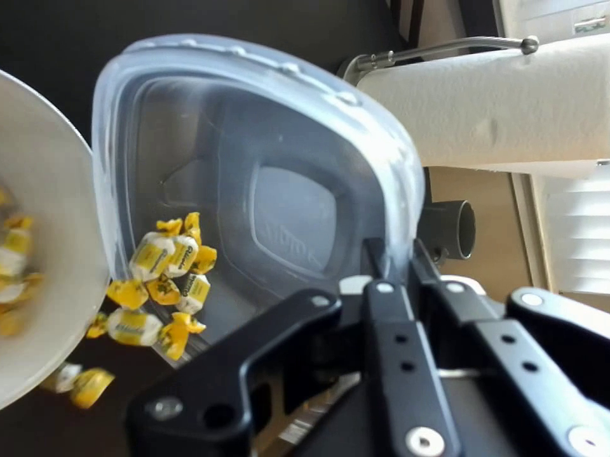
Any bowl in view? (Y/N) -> Y.
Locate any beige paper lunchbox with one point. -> Not in view.
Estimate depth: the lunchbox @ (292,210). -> 223 millimeters.
